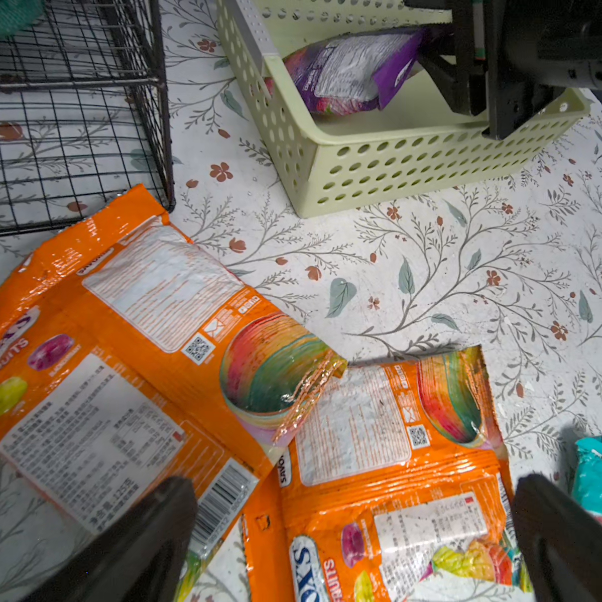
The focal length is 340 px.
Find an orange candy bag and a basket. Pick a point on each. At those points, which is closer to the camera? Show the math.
Orange candy bag: pixel (127, 370), depth ≈ 16.1 cm
Basket: pixel (351, 161), depth ≈ 21.7 cm
Comparison: 16.1 < 21.7
Closer to the camera: orange candy bag
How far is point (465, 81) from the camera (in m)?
0.20
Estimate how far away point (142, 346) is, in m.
0.17
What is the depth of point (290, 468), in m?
0.18
